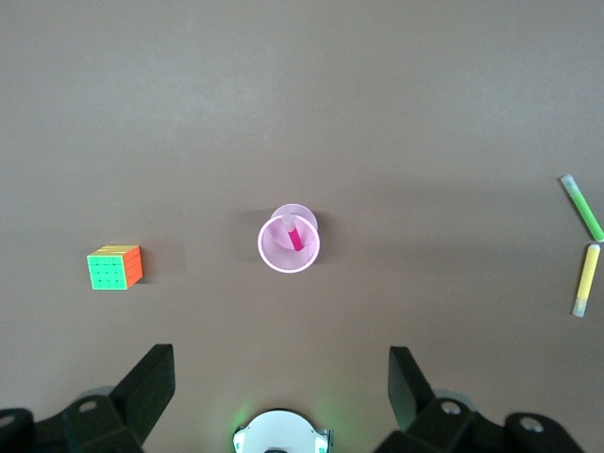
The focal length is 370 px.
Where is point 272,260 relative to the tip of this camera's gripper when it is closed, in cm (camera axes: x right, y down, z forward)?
(-3.9, -1.6, 39.1)

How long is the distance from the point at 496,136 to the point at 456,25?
0.587 ft

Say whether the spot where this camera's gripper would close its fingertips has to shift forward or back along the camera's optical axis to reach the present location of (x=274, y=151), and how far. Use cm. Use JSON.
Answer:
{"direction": "forward", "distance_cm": 43.1}

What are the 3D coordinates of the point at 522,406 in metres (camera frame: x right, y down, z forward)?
(0.419, 0.338, 0.698)

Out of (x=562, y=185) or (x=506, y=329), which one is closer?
(x=562, y=185)

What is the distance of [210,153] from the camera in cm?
60.0

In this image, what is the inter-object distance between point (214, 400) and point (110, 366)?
21.4cm

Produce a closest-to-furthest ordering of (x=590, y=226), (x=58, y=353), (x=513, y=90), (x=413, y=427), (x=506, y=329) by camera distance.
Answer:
(x=413, y=427)
(x=513, y=90)
(x=590, y=226)
(x=506, y=329)
(x=58, y=353)

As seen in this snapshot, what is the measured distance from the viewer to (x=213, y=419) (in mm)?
733

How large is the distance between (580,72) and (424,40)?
0.794ft

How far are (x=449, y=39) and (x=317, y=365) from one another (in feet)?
1.952

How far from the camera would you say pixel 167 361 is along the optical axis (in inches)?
5.72

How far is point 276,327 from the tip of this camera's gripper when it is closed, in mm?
525

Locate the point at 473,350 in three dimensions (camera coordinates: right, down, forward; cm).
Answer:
(31.2, 22.2, 67.2)

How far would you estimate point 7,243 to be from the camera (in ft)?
2.138

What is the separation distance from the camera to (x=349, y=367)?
27.18 inches

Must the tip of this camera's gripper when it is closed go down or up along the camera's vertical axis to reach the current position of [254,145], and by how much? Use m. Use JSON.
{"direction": "up", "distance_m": 0.200}

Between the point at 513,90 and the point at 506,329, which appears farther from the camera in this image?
the point at 506,329

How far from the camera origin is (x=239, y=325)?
67.7 centimetres

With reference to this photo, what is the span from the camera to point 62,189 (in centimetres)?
62.4

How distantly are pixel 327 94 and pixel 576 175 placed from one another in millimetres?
423

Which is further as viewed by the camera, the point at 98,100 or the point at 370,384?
the point at 370,384

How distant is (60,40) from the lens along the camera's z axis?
564 mm

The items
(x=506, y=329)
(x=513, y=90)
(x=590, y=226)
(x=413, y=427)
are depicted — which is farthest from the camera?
(x=506, y=329)

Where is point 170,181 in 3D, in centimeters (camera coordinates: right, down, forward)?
(-22.6, -8.2, 61.4)

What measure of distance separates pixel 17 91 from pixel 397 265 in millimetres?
689

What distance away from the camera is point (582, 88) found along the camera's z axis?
55.3 cm
